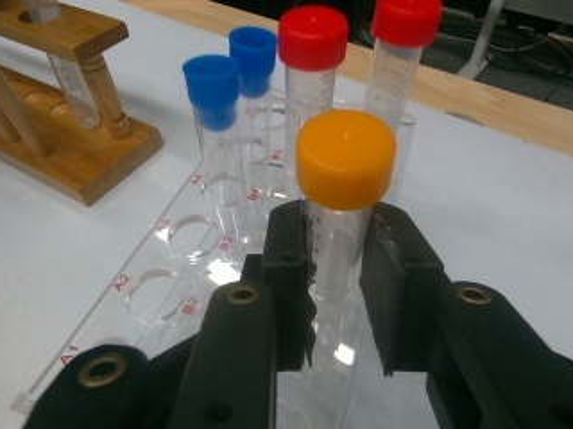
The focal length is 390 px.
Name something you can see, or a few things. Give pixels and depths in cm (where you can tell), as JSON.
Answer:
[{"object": "clear rack", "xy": [178, 269]}, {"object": "orange-capped tube", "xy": [344, 190], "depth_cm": 6.6}]

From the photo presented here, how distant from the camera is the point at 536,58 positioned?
5.165 ft

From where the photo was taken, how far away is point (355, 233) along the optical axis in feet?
0.27

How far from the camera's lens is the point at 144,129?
26.1 cm

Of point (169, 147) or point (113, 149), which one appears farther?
point (169, 147)

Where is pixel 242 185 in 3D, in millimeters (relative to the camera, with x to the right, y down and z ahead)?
(-15, -10, 138)

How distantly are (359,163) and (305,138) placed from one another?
0.036ft

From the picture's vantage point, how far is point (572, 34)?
1604mm

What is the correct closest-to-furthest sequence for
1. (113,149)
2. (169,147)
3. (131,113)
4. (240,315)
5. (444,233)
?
1. (240,315)
2. (444,233)
3. (113,149)
4. (169,147)
5. (131,113)

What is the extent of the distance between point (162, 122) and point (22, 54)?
179mm

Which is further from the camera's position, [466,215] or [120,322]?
[466,215]

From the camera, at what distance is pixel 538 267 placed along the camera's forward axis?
0.20m

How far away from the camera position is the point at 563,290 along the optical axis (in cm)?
19.6

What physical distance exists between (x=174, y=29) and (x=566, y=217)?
1.236ft

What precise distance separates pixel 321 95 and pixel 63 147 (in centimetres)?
20.4

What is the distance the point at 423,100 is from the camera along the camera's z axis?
0.34 meters

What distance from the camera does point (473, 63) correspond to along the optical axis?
57.21 inches

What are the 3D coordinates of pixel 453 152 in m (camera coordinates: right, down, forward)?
(0.116, -0.043, 0.266)
